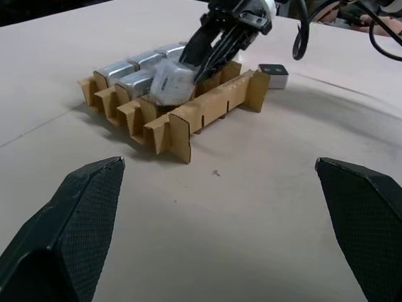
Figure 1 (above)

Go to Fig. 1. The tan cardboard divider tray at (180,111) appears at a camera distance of 27.7 cm.
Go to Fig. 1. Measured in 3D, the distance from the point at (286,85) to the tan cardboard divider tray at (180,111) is 21.1 cm.
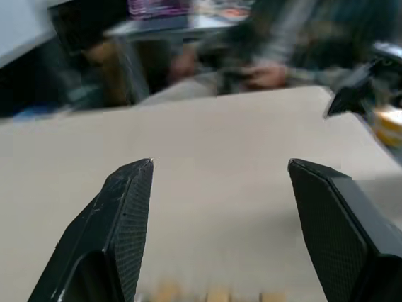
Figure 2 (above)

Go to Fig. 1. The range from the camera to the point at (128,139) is 30.3 cm.
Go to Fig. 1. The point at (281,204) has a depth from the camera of 24.2 cm.
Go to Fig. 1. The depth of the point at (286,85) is 41.7 cm.
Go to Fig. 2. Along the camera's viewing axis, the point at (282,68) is 78.1 cm out.
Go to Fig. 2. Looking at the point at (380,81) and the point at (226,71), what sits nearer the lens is the point at (380,81).
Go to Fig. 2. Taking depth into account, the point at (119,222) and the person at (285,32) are 91.9 cm apart.
